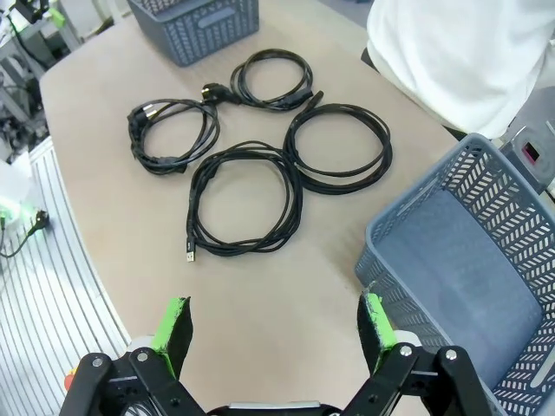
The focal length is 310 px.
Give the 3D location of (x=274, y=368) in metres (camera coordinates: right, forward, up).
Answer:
(-0.004, 0.356, -0.192)

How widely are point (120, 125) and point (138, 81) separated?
0.385 ft

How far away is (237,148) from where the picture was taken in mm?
452

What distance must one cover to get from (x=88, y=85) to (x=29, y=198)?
1.103ft

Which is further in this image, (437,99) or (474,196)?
(437,99)

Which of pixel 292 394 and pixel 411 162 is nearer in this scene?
pixel 292 394

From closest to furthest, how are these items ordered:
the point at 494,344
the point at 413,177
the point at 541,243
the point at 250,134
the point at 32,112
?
the point at 541,243 < the point at 494,344 < the point at 413,177 < the point at 250,134 < the point at 32,112

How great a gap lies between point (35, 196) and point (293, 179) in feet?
2.249

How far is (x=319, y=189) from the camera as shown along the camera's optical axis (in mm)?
440

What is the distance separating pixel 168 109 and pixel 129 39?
0.323 m

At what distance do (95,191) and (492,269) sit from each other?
2.111ft

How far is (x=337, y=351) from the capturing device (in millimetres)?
361

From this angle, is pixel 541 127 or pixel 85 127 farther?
pixel 541 127

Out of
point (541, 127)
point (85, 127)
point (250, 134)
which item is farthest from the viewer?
point (541, 127)

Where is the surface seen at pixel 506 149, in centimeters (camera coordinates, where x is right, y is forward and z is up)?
(97.7, 106.0, 27.6)

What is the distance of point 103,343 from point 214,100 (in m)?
0.503

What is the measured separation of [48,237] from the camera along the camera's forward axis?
59.8cm

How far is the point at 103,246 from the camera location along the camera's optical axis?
430 mm

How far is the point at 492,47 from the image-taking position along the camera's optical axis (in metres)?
0.334

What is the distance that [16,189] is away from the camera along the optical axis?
60.7 cm

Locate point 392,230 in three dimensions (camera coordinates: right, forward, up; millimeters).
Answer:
(158, 412, -23)

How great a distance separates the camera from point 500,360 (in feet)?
1.073

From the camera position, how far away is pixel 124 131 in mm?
515
